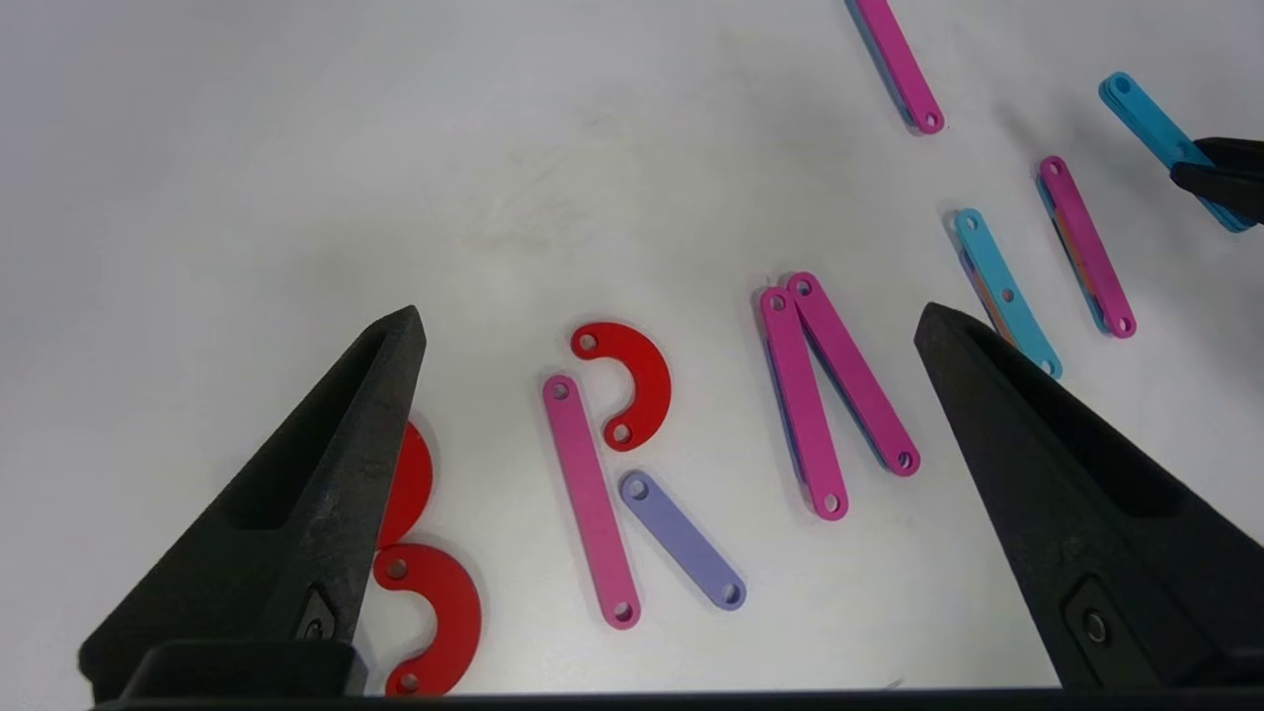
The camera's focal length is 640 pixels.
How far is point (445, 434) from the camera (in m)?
0.312
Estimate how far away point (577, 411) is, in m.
0.322
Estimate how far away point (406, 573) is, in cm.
29.0
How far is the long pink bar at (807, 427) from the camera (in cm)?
34.4
